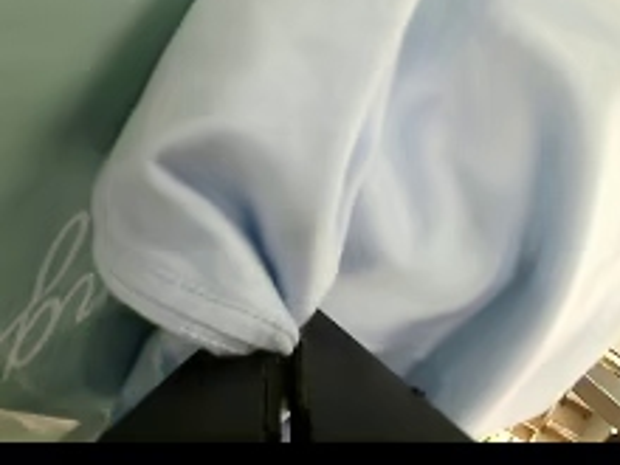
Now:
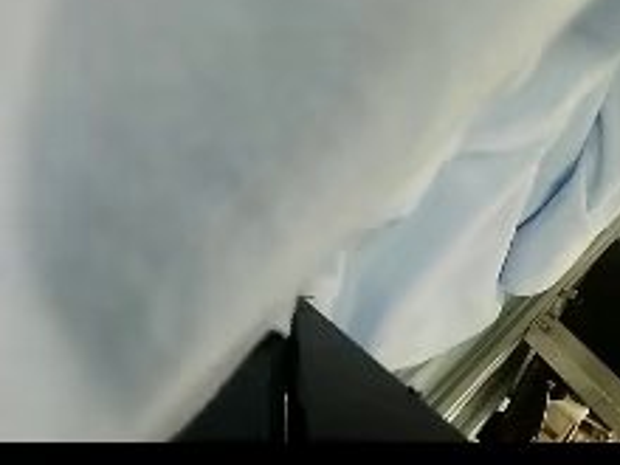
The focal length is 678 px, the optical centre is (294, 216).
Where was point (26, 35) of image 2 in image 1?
out of view
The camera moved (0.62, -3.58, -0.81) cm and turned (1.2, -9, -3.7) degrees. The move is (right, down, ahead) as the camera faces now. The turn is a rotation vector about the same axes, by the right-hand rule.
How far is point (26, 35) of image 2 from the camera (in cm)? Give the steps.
Match in image 1: out of view, so can't triangulate
Depth by eye ≈ 9.9 cm
